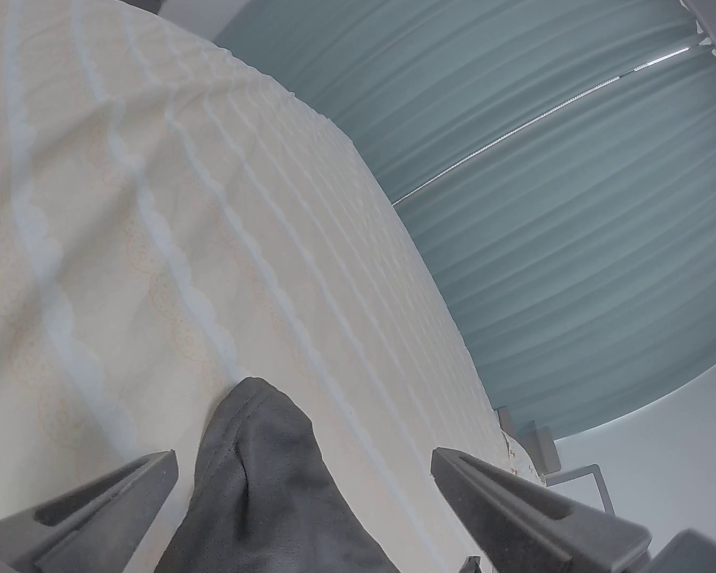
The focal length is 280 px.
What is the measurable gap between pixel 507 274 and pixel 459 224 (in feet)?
1.116

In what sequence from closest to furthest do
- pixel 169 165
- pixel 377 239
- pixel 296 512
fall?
pixel 296 512
pixel 169 165
pixel 377 239

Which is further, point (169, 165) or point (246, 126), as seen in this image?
point (246, 126)

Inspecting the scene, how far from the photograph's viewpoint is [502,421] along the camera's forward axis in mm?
1444

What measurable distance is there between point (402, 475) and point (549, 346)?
1480mm

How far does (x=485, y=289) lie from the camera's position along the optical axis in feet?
4.557

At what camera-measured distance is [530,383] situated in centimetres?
144.3

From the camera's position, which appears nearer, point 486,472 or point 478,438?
point 486,472

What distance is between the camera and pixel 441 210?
1.360 meters

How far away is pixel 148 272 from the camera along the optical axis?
0.401ft

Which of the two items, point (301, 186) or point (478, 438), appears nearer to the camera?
point (301, 186)

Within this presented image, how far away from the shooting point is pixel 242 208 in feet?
0.749

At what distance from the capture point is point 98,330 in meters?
0.085

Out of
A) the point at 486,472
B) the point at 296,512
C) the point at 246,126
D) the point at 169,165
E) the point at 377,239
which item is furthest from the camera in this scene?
the point at 377,239

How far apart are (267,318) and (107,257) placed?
11.3cm

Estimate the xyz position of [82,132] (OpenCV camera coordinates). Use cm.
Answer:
(-15.8, -10.1, 10.5)

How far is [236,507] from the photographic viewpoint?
91mm

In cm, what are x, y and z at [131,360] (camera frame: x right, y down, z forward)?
(-10.0, 3.1, 9.5)

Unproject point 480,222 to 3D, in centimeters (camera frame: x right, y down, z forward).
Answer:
(59.8, -31.2, 132.4)

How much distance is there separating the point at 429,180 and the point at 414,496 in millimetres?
1335

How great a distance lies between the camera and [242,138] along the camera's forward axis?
0.297m

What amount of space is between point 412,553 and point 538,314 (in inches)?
56.47

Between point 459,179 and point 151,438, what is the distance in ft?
4.804
